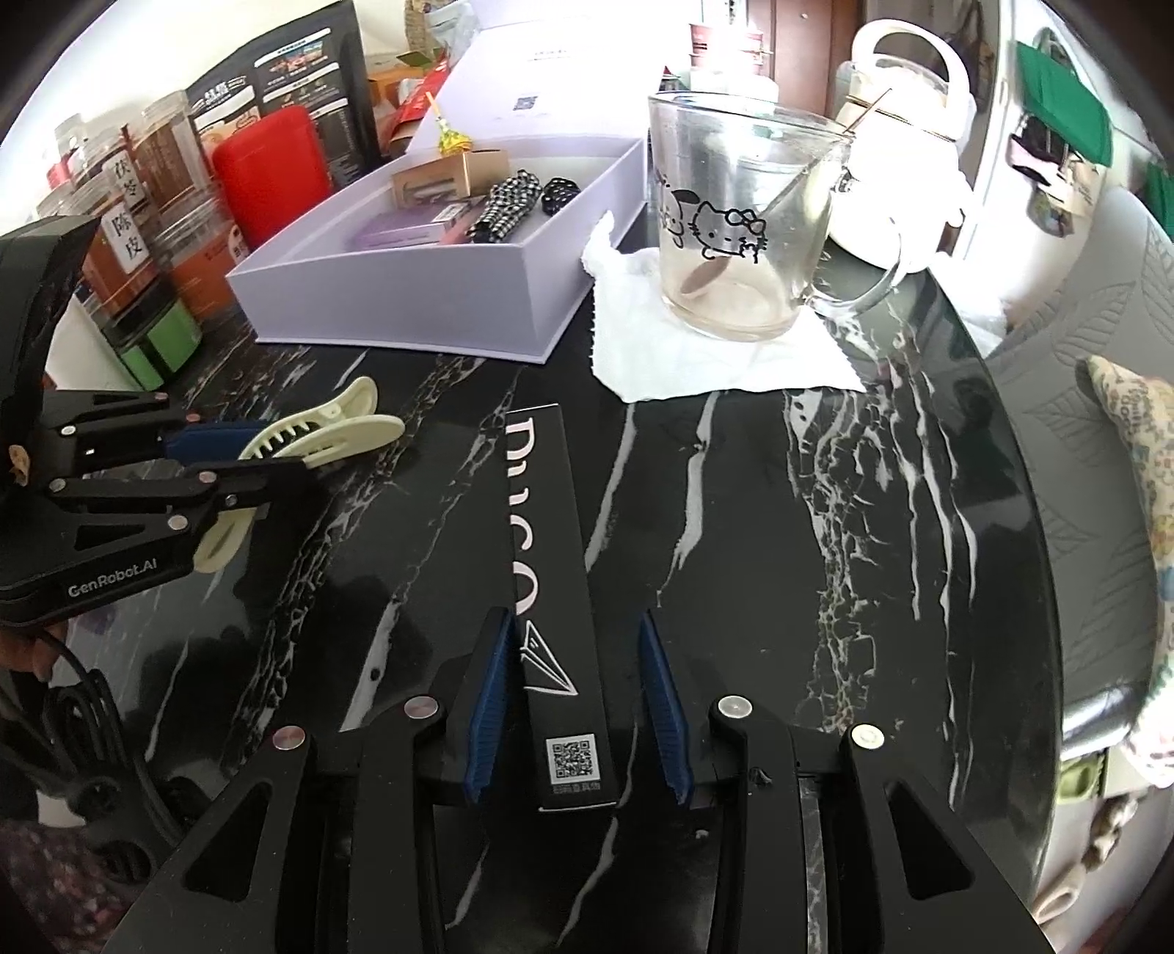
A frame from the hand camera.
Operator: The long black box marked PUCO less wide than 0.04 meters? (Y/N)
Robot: Y
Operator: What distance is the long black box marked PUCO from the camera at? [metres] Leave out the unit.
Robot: 0.111
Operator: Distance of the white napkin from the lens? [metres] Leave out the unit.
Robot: 0.187
